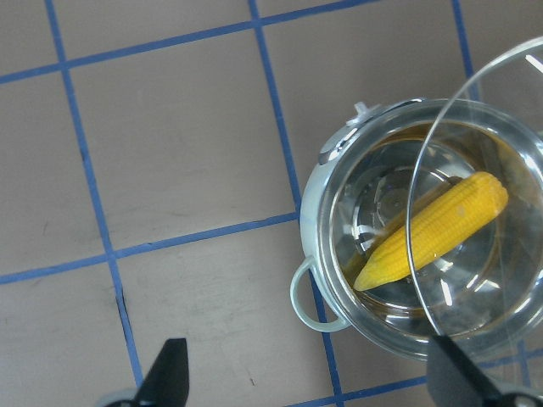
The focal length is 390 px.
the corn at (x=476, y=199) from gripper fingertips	30.3 cm.
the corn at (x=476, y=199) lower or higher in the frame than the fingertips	Higher.
